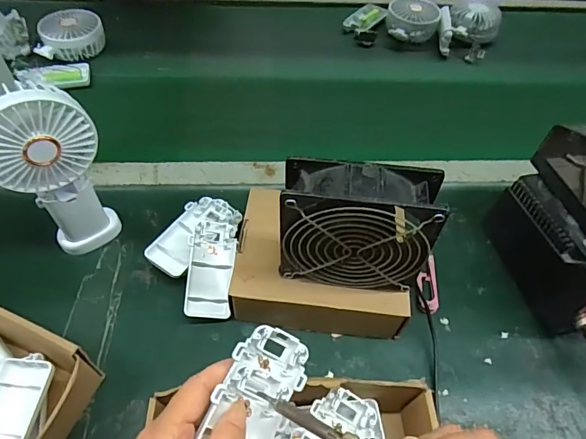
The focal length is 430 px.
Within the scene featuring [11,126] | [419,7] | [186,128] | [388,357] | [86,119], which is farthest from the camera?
[419,7]

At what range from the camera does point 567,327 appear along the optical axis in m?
0.413

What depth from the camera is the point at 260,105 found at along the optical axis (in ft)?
2.288

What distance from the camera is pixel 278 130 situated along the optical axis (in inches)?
27.85

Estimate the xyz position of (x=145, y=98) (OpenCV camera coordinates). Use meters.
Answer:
(-0.221, -0.182, 0.649)

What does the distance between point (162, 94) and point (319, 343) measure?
45.7 centimetres

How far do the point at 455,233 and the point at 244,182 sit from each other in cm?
25.6

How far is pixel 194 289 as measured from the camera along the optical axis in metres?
0.413

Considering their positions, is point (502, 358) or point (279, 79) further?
point (279, 79)

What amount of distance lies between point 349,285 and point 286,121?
0.394 meters

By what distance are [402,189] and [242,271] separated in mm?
164

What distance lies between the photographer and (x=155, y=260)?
1.414 ft

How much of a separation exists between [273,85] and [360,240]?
0.446 metres

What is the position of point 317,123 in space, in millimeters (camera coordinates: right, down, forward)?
(42, -161, 722)

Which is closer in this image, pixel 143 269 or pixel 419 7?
pixel 143 269

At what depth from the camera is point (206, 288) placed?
42.0 centimetres

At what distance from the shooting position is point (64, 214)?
41.2 cm

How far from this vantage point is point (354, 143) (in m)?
0.742

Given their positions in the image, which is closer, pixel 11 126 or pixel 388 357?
pixel 11 126

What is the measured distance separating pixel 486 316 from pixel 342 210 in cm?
23.4

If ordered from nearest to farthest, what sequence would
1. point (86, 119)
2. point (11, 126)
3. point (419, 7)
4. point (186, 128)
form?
point (11, 126)
point (86, 119)
point (186, 128)
point (419, 7)

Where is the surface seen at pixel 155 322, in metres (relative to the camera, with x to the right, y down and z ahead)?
(-0.133, 0.099, 0.417)

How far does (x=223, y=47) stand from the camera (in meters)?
0.748
